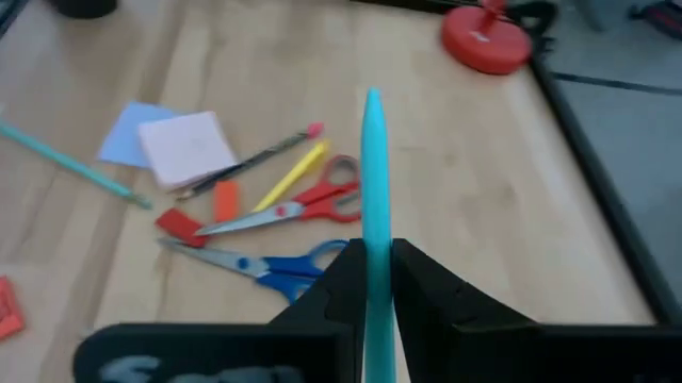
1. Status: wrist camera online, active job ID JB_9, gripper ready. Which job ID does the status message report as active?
JB_9
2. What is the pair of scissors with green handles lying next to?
There are no green-handled scissors in view; the two pairs have red and blue handles.
3. Which has the lower depth value, the shaft at 372,236 or the spot at pixel 95,184?
The shaft at 372,236 is nearer.
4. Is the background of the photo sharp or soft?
Soft and slightly blurry
5. what is distance of the teal pencil at 372,160 to the camera
It's roughly 10.6 cm from the lens.
6. What is the Euclidean distance between the teal pencil at 372,160 and the shaft at 372,236?
My estimate is 2.3 cm.
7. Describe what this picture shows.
A black gripper holds a teal stick-shaped object upright above a wooden table scattered with scissors, sticky notes, a pencil and other small stationery items.
